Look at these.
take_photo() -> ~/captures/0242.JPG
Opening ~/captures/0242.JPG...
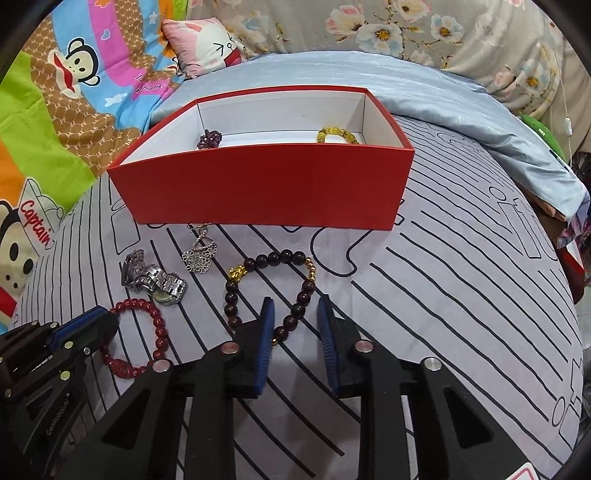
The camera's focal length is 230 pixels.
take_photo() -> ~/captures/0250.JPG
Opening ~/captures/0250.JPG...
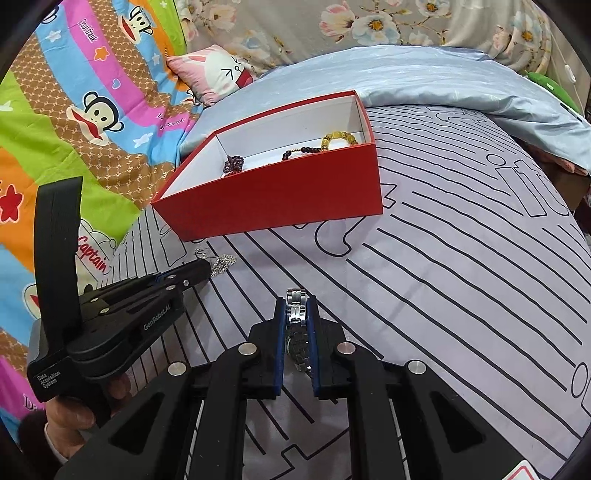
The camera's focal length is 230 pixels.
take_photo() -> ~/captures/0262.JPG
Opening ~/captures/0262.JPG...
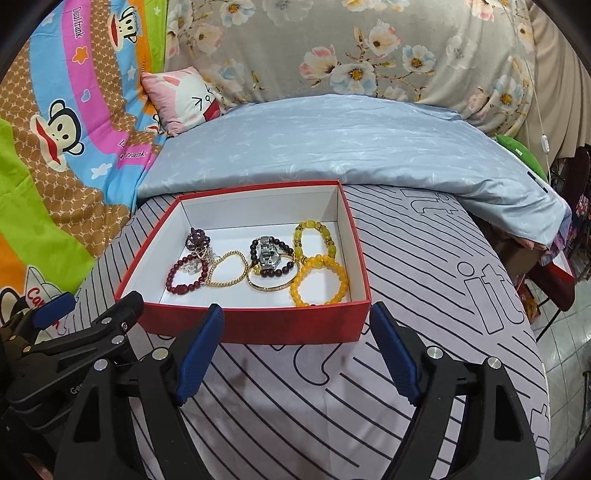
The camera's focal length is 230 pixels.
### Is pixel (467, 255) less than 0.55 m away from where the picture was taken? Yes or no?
yes

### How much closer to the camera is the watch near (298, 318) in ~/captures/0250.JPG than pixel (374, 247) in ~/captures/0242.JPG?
0.035 m

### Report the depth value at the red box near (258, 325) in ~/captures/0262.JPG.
around 0.167 m

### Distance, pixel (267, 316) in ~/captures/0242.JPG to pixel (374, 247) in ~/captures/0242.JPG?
around 0.087 m

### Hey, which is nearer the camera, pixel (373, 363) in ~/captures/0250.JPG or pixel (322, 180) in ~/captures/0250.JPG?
pixel (373, 363) in ~/captures/0250.JPG

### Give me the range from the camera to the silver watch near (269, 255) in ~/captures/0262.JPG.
around 0.266 m

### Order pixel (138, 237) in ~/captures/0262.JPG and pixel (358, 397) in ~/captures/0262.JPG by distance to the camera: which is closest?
pixel (358, 397) in ~/captures/0262.JPG

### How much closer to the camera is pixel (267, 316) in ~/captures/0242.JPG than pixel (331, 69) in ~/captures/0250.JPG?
0.494 m

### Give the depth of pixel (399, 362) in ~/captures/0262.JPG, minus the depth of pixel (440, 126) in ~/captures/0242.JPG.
-0.231 m

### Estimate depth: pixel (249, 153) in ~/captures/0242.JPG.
around 0.119 m

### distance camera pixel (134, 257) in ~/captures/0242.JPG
around 0.130 m

